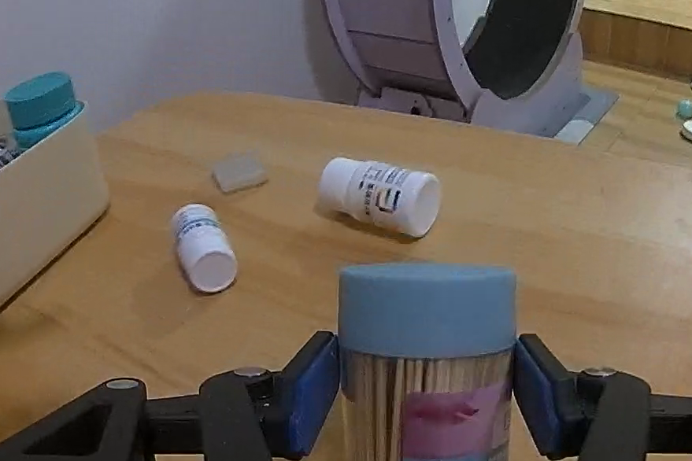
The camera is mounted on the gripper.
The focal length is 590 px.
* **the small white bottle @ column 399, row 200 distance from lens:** 11 inches
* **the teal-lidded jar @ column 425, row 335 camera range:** 5 inches
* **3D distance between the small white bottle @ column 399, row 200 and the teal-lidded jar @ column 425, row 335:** 6 inches
